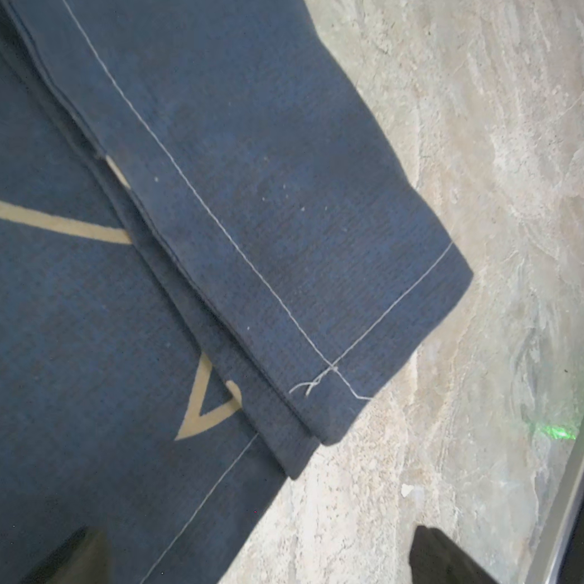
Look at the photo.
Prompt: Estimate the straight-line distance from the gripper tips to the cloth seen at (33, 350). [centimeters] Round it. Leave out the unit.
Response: 7

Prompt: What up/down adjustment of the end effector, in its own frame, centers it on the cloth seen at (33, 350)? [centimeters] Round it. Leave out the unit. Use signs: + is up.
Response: 4

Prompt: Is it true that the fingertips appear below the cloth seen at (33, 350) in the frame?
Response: yes

